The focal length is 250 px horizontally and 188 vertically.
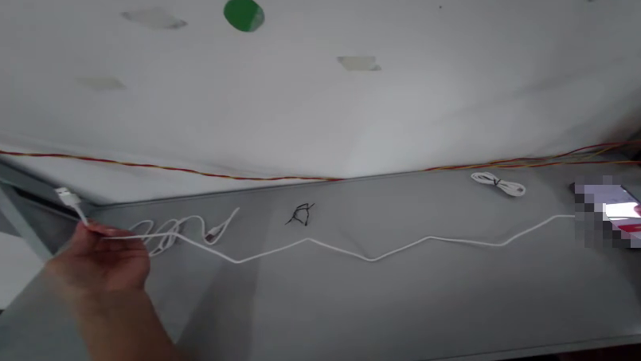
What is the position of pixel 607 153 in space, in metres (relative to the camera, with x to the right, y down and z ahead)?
(0.590, -0.078, 0.412)

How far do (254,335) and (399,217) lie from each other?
0.293 meters

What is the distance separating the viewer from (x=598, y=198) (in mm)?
334

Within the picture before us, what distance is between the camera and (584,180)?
386 mm

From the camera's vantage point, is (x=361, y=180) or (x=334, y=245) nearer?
(x=334, y=245)

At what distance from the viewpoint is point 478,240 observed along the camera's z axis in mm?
340

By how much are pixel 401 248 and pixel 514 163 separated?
1.071 feet

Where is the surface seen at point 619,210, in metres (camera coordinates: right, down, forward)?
(0.457, 0.060, 0.295)

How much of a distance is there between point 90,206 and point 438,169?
0.742 meters

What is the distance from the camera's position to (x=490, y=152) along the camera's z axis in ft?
1.501

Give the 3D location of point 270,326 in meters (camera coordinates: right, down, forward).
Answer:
(-0.064, 0.258, 0.347)

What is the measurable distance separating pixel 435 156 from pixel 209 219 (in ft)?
1.514

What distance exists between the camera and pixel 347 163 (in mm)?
497

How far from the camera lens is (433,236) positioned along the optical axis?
0.370 m

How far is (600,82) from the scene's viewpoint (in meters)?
0.331

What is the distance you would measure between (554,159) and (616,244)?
0.745 feet

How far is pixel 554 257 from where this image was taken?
29.6cm

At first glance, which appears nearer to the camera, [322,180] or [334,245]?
[334,245]

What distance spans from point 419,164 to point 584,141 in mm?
325

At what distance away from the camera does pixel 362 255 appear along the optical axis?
0.381 metres
